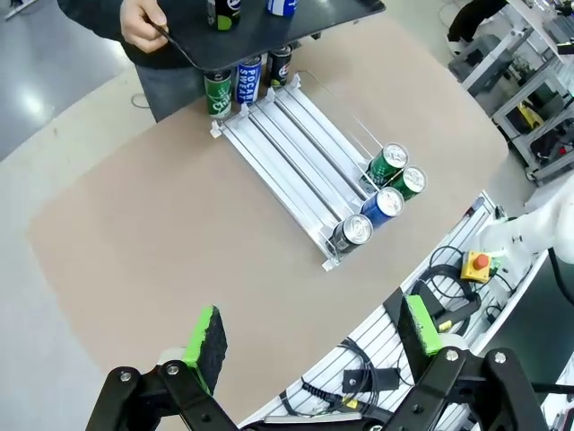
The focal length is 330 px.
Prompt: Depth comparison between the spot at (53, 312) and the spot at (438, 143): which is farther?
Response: Probably the spot at (53, 312).

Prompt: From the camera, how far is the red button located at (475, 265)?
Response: Approximately 30.2 inches.

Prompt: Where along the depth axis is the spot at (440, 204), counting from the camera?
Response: 28.2 inches.

